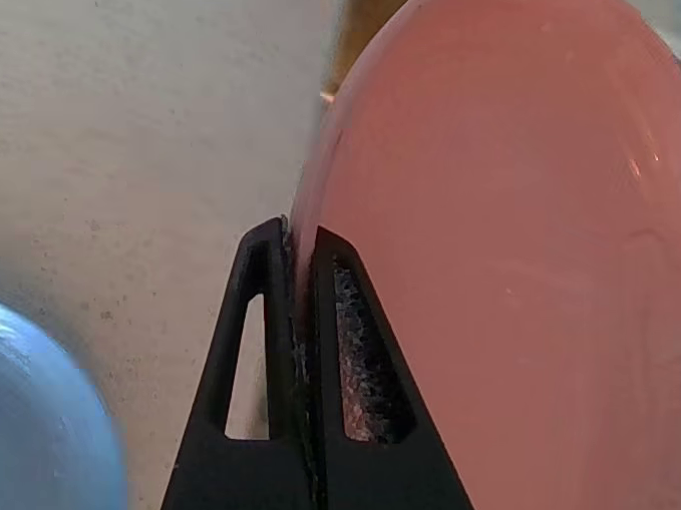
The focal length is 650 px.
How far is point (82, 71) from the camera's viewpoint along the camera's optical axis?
316 millimetres

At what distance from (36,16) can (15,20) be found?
0.035 ft

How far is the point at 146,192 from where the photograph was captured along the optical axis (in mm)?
321

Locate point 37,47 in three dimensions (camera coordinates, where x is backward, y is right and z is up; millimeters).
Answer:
(-309, -152, 105)

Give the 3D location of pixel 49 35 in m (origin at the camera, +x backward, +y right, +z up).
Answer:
(-0.312, -0.147, 0.112)

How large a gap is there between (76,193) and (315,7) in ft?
0.558

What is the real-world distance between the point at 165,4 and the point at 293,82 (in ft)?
0.261

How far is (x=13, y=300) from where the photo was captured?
0.950 ft

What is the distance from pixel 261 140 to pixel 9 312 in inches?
6.15

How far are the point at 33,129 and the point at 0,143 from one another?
1.7cm

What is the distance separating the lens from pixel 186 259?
12.82 inches

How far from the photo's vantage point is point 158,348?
12.41 inches

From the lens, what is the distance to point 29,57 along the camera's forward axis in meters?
0.307

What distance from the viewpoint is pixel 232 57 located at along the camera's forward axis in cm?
34.7

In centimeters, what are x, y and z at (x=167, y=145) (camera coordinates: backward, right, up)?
(-32.8, -8.9, 5.7)

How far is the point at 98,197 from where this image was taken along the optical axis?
1.020 ft

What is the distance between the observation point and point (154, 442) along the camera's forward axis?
309mm

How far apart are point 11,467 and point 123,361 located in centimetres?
7.1
